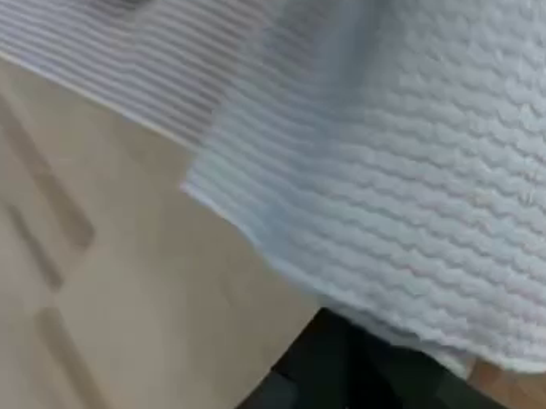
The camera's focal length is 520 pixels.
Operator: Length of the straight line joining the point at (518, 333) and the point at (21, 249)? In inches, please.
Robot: 6.7in.
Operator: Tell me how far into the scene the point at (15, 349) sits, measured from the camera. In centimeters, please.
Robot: 18.5cm.
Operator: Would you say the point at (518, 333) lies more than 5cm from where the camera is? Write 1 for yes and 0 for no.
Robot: 1
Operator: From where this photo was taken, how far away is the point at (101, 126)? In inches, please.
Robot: 7.0in.
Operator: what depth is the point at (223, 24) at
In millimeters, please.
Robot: 156mm.
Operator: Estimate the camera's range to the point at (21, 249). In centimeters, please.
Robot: 19.0cm.
